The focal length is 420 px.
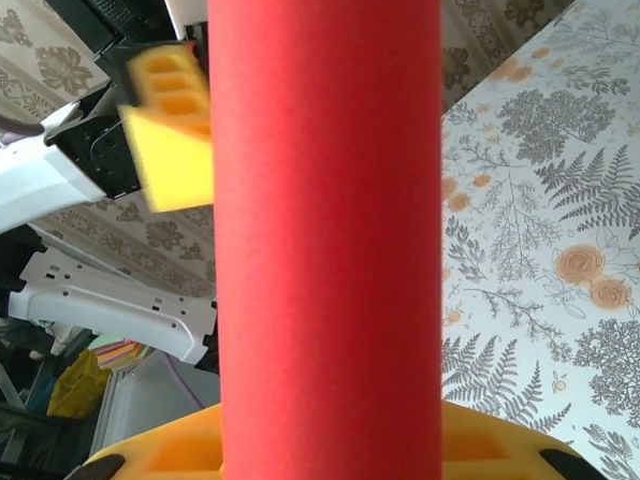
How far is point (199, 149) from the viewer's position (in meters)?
0.119

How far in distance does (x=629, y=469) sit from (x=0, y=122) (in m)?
0.489

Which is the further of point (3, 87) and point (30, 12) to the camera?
point (3, 87)

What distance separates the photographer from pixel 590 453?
1.011ft

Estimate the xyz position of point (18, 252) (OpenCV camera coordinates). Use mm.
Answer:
(-296, 13, 410)

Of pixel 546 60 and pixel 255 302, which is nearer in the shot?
pixel 255 302

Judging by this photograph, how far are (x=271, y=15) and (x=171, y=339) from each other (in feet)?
1.508

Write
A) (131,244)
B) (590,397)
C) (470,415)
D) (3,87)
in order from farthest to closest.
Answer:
(131,244), (3,87), (590,397), (470,415)

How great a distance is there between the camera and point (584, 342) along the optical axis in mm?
349

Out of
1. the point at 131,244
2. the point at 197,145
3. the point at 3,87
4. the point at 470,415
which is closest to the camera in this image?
the point at 470,415

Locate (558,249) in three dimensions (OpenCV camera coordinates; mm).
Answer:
(236, 10, 410)

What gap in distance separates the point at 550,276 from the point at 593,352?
0.084 meters

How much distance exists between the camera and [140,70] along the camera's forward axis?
0.136 m

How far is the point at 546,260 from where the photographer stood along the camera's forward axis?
1.354 feet

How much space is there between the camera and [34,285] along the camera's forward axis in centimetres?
40.3

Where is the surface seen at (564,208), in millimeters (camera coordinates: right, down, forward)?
(253, -32, 429)

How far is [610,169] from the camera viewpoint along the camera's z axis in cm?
41.8

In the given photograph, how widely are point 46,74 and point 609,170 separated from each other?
27.33 inches

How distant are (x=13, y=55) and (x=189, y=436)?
667 mm

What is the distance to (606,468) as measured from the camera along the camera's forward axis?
0.985 feet

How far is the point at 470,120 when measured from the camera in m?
0.611

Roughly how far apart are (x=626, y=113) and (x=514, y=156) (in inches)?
4.64

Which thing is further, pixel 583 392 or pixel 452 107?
pixel 452 107
